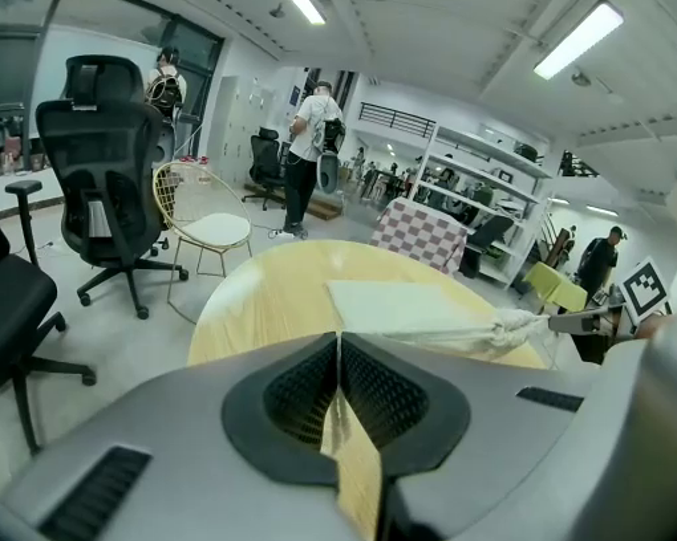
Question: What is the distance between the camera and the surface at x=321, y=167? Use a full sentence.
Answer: Looking through the camera, the surface at x=321, y=167 is about 187 centimeters away.

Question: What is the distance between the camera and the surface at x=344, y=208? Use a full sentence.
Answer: The distance from the camera to the surface at x=344, y=208 comes out to 368 centimeters.

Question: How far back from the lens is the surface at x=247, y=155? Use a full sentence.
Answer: The surface at x=247, y=155 lies at roughly 306 centimeters from the camera.

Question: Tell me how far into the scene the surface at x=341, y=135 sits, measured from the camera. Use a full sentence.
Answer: The distance between the lens and the surface at x=341, y=135 is 178 centimeters.

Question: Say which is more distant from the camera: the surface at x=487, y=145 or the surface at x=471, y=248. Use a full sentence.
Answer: From the camera's viewpoint, the farther of the surface at x=487, y=145 and the surface at x=471, y=248 is the surface at x=487, y=145.

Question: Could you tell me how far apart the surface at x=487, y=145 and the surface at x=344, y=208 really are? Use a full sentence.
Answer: The straight-line distance between the surface at x=487, y=145 and the surface at x=344, y=208 is 260 centimeters.

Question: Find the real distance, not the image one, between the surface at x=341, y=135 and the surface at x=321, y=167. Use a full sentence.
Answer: The distance of the surface at x=341, y=135 from the surface at x=321, y=167 is about 40 centimeters.

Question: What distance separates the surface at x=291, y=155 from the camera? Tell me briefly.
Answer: The surface at x=291, y=155 sits 188 centimeters from the camera.

